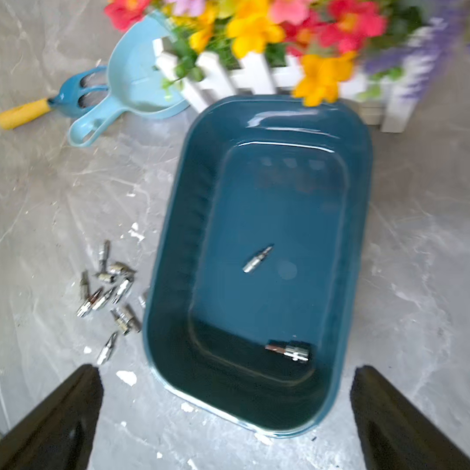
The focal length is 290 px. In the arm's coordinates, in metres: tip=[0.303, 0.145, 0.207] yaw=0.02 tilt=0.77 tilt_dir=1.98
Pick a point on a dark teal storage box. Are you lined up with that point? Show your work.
Dark teal storage box: pixel (169, 267)
Spot straight below the gripper: (296, 322)
Gap right in the image ≈ -0.115 m
Gap up in the image ≈ 0.045 m
Image right, in the arm's axes = (cos(yaw), sin(yaw)) = (cos(0.02), sin(0.02)) = (1.000, 0.020)
Image up, in the arm's axes = (-sin(yaw), cos(yaw)) = (-0.020, 1.000)
Move = gap right * image right + gap up * image up = -0.115 * (1.000, 0.020) + 0.045 * (-0.020, 1.000) = (-0.116, 0.043) m
New position = tip + move = (0.303, 0.145) + (-0.116, 0.043) = (0.187, 0.188) m
Length of the move = sqrt((-0.116)^2 + 0.043^2) = 0.124 m
Lined up (within 0.02 m)? 0.124 >= 0.02, so no
